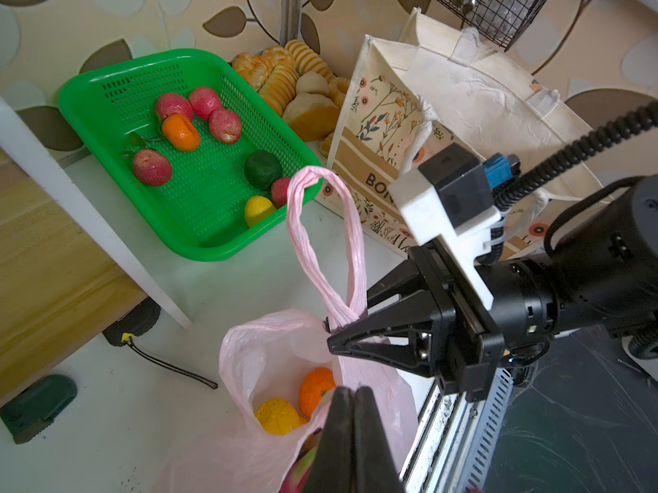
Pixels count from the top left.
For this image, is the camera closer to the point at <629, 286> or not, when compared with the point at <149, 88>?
Yes.
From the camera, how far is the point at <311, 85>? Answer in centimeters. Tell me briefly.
62.6 cm from the camera.
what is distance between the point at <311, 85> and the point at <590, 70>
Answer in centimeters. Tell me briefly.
About 51.8 cm apart.
